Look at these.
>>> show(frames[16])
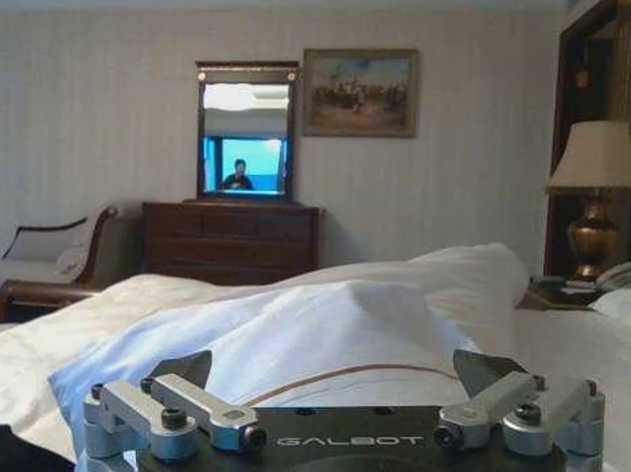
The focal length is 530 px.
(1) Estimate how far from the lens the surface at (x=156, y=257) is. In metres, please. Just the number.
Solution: 3.35
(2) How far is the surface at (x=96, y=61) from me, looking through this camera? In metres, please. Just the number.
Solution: 3.75
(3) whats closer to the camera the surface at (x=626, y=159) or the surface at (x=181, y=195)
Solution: surface at (x=626, y=159)
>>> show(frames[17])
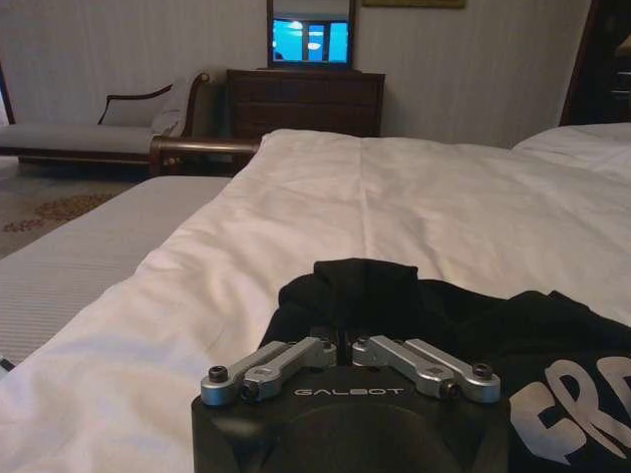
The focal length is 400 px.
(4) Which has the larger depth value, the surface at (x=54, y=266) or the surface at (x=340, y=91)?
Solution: surface at (x=340, y=91)
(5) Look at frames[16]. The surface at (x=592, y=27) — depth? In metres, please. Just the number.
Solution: 3.07
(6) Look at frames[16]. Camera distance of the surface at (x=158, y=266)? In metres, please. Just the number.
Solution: 3.36
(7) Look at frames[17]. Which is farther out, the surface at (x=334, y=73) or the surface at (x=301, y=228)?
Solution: surface at (x=334, y=73)
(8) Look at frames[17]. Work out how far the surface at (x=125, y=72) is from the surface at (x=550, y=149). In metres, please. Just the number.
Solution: 3.20
